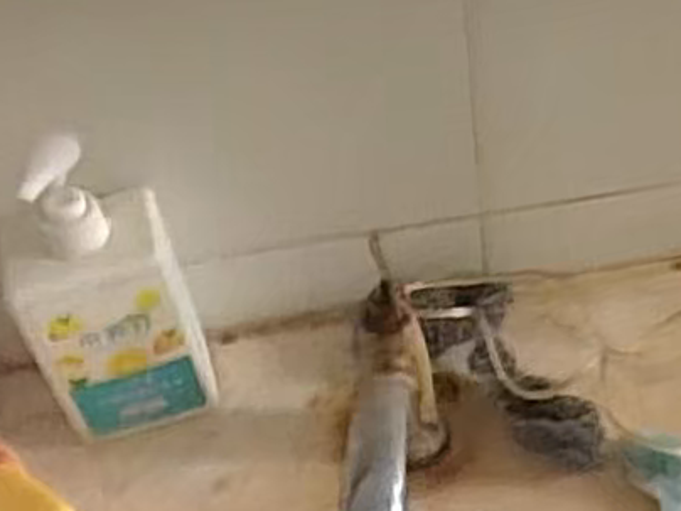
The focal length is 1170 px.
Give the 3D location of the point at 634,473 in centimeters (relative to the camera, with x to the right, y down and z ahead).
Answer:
(15.1, 11.1, 59.0)

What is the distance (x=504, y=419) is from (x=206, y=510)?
0.539ft

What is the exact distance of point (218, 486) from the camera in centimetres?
62.2

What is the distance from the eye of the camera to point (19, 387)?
67.9 cm

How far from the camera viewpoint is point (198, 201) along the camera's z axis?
1.061 meters

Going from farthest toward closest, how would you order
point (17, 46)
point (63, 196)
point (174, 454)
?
point (17, 46), point (174, 454), point (63, 196)

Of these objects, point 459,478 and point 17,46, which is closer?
point 459,478

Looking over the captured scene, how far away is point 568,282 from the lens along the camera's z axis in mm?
691

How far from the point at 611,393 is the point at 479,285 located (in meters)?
0.094

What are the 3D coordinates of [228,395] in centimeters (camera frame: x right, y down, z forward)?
(-6.2, 7.8, 66.1)

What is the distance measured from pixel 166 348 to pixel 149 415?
52mm

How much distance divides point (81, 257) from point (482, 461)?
230 millimetres

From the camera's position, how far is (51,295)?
0.573 meters

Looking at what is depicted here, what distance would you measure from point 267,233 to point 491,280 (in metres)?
0.475

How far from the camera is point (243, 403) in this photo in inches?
25.87

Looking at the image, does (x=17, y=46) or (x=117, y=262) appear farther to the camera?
(x=17, y=46)

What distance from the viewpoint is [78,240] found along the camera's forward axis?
0.572 m

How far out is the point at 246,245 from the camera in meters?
1.098

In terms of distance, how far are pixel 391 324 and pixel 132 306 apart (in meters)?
0.130

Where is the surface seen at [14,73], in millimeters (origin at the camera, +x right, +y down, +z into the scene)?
(-257, -143, 954)

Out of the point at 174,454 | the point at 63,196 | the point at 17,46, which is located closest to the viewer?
the point at 63,196

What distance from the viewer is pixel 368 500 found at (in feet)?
1.575
